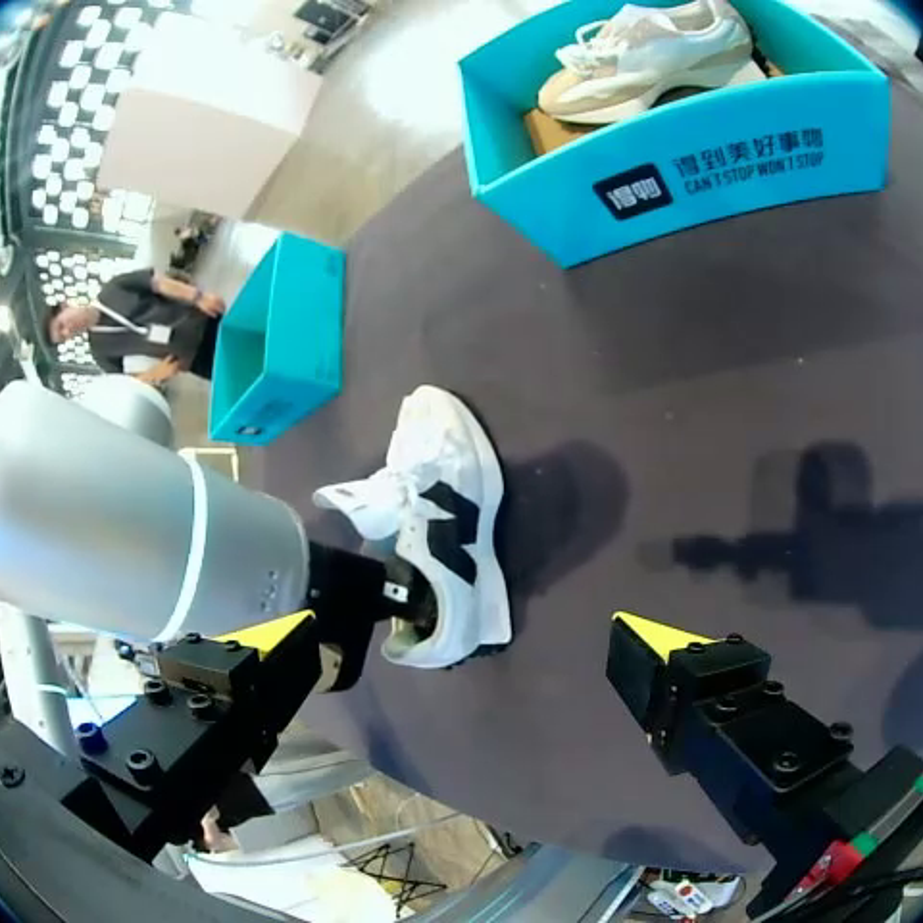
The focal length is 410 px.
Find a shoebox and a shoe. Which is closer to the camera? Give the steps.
Shoebox: pixel (277, 341), depth ~ 54.6 cm
Shoe: pixel (435, 495), depth ~ 37.2 cm
Depths: 37.2 < 54.6
Answer: shoe
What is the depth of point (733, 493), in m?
0.262
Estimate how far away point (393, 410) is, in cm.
53.4
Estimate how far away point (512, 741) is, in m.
0.380
